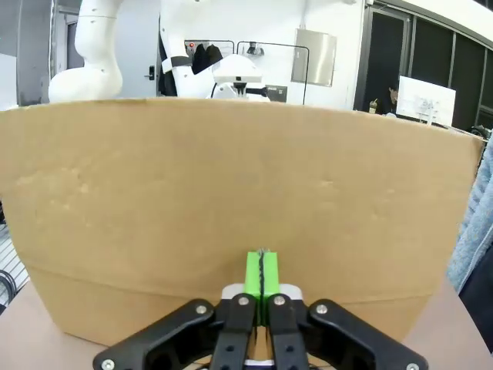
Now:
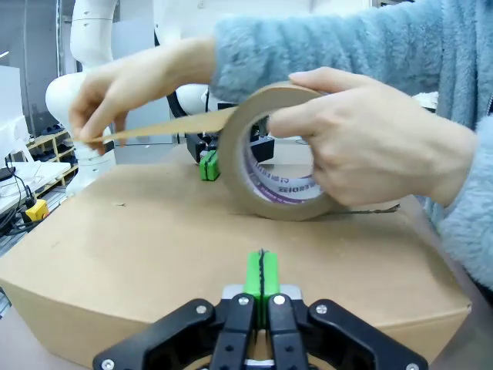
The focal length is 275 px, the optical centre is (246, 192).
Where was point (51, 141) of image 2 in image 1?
hidden
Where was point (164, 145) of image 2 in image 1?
hidden
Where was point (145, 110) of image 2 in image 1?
hidden
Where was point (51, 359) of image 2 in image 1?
[66, 340]
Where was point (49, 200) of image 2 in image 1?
hidden
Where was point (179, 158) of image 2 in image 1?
hidden
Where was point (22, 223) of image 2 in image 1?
hidden
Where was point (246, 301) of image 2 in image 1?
on the gripper
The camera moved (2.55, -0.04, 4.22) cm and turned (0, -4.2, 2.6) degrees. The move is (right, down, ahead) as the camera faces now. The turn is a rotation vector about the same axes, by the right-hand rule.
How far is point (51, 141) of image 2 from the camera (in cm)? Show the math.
Same point in image 1: hidden, so can't triangulate
Estimated depth ~ 255.0 cm
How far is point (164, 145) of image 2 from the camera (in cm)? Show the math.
Same point in image 1: hidden, so can't triangulate
Estimated depth ~ 382.5 cm
